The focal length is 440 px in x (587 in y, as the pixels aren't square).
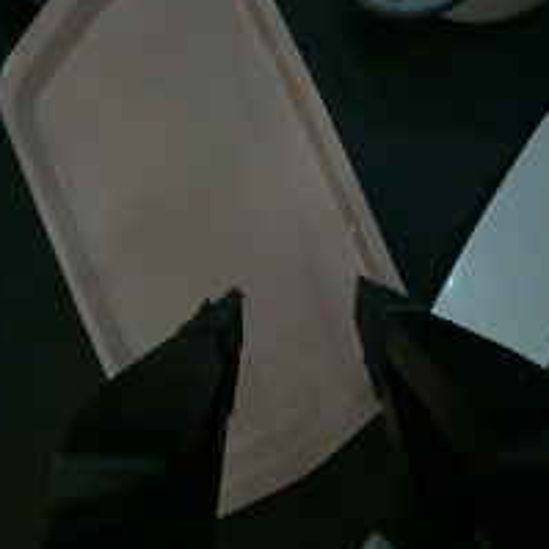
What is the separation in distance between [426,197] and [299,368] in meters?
0.092

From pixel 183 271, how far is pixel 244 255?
0.118ft

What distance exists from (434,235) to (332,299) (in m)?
0.056

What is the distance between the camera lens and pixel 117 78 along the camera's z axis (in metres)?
0.247

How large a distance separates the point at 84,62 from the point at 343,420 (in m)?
0.212

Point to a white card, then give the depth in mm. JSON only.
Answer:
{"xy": [544, 233], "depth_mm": 198}

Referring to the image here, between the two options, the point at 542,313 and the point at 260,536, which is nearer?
the point at 542,313

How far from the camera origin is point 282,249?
22.9 centimetres

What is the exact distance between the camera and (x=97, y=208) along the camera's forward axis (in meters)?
0.253

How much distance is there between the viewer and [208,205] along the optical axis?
0.237 m

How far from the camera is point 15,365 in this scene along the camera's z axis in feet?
0.893

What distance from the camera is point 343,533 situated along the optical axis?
0.226 meters

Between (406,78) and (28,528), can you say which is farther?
(28,528)

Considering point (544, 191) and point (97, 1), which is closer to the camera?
point (544, 191)

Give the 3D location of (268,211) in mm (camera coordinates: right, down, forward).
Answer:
(-3, -25, 229)

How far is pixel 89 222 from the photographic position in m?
0.254

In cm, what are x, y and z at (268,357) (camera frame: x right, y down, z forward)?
(-0.3, 3.3, 23.3)

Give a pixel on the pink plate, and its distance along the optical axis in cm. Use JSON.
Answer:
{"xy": [161, 177], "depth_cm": 24.3}

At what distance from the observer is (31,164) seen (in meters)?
0.253
